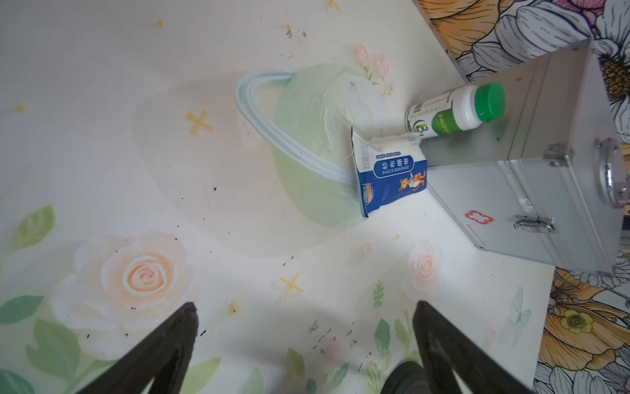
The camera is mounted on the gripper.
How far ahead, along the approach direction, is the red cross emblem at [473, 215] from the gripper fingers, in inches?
Approximately 9.3 inches
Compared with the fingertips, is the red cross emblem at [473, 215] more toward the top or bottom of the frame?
Top
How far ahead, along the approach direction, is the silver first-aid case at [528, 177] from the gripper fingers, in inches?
Approximately 6.3 inches
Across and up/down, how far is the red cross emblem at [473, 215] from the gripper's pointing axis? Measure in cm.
Right: 26.6 centimeters, then down: 10.6 centimeters
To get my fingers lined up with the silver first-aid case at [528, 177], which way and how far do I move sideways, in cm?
Right: 24.2 centimeters
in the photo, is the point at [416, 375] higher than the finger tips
No
